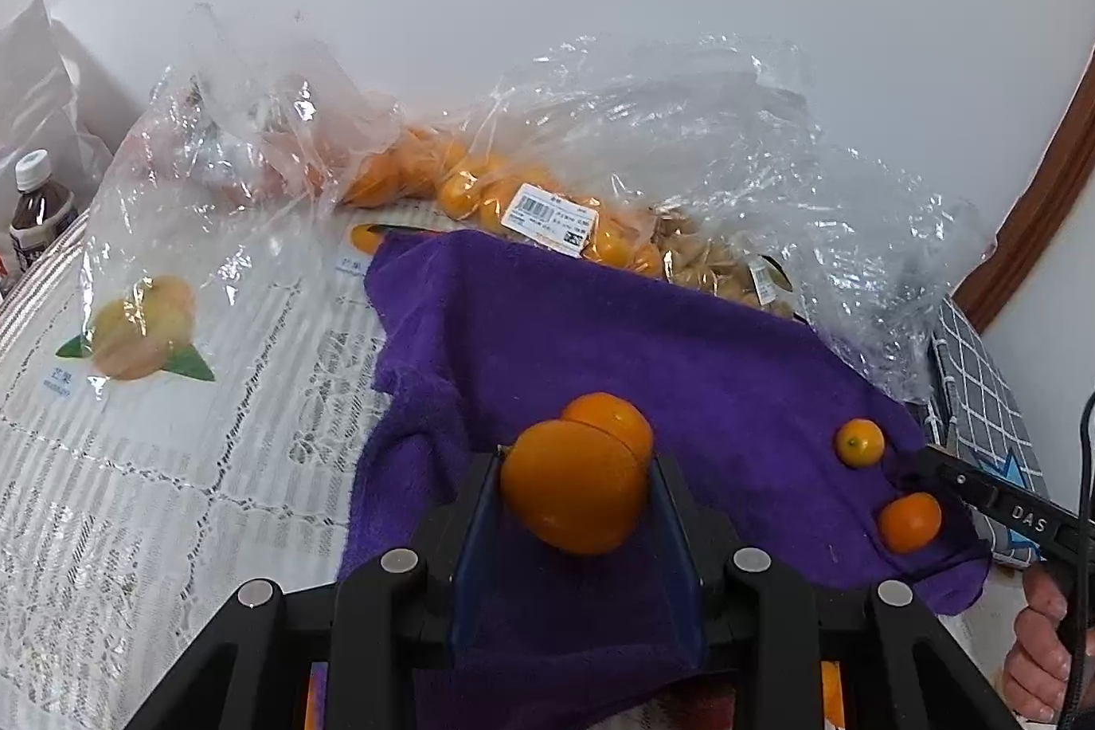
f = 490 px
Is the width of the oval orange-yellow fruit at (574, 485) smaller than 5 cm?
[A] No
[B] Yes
B
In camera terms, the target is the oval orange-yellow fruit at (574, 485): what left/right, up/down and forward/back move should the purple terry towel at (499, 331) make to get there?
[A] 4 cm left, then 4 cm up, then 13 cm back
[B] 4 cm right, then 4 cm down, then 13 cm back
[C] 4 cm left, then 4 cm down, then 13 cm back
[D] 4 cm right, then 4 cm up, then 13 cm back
B
